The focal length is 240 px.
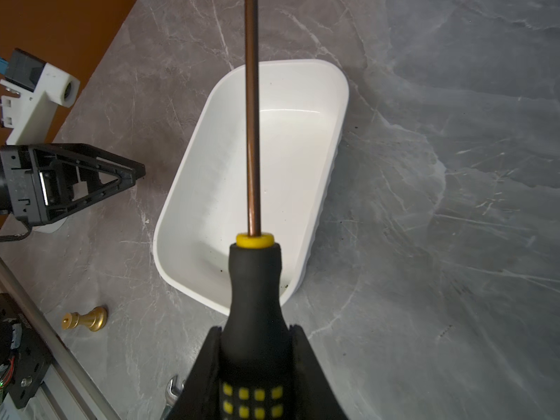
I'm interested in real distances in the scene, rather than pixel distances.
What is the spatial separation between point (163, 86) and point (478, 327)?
533 millimetres

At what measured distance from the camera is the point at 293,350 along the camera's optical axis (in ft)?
0.255

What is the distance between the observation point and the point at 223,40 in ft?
1.328

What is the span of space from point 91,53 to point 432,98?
73.9 cm

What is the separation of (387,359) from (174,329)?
226mm

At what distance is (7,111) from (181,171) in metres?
0.169

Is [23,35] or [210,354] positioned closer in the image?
[210,354]

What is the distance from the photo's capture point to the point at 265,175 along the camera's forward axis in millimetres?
293

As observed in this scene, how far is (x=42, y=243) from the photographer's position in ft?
1.322

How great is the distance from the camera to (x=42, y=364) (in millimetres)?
307

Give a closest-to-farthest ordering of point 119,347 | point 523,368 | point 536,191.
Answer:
1. point 523,368
2. point 536,191
3. point 119,347

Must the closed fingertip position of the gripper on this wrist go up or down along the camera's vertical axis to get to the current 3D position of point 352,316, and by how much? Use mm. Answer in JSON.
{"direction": "down", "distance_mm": 43}

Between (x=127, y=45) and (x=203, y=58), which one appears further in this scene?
(x=127, y=45)

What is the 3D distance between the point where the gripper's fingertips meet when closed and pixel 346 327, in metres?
0.153

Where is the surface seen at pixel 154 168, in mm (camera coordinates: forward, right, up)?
(367, -205, 63)

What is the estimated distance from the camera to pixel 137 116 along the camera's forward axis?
1.385 ft

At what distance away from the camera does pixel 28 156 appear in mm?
186

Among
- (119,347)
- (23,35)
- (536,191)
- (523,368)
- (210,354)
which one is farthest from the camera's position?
(23,35)

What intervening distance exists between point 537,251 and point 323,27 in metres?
0.338

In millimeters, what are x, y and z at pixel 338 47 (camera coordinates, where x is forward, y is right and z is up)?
(320, 78, 206)

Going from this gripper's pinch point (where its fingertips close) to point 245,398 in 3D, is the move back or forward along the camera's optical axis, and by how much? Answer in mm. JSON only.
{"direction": "back", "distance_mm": 33}

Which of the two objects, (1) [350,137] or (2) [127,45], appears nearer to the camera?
(1) [350,137]

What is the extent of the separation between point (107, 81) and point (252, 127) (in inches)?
24.33

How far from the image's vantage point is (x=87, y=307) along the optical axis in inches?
12.80

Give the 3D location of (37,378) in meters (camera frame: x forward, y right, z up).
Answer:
(0.306, -0.335, -0.218)

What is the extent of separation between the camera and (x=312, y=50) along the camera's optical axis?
333 millimetres

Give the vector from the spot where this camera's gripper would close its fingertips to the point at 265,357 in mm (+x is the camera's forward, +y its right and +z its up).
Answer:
(-22, 3, 6)
